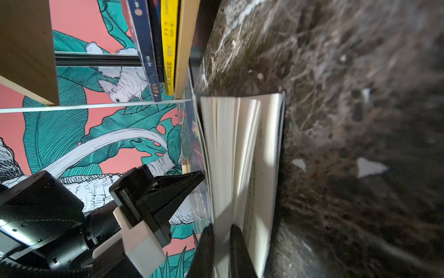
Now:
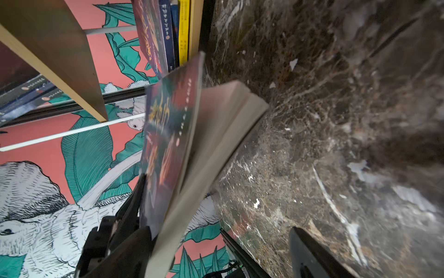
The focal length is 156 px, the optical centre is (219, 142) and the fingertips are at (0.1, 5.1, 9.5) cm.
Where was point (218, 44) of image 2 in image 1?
[223, 43]
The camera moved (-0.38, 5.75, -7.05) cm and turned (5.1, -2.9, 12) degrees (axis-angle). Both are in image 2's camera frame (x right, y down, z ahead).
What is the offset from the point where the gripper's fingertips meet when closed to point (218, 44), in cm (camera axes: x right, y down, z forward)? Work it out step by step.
In image 1: (223, 43)
Lens distortion: small, but non-square pixels can throw off triangulation
Estimated depth ≈ 21.9 cm
Right of the camera ≈ -0.2 cm
Down from the camera ≈ -12.9 cm
Offset = (right, down, depth) − fingertips = (-0.2, -12.9, 21.9) − (0.1, 5.1, 9.5) = (-0.3, -18.0, 12.4) cm
Would closing now pinch that exact spot? no
